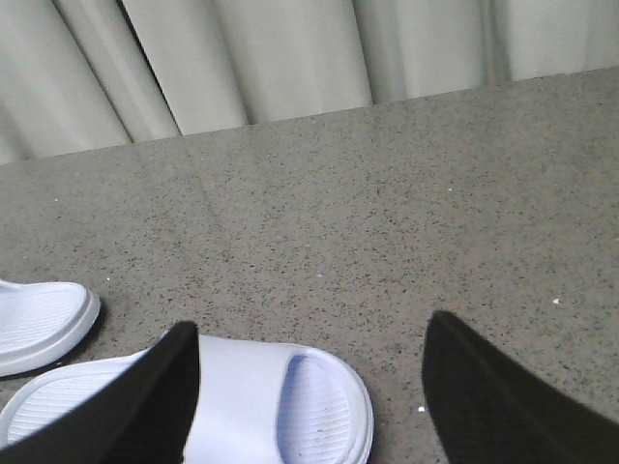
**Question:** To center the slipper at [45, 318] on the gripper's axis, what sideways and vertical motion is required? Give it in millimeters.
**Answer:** Go 208 mm left and 133 mm down.

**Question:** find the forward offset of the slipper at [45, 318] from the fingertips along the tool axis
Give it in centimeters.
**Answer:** The slipper at [45, 318]: 23.1 cm.

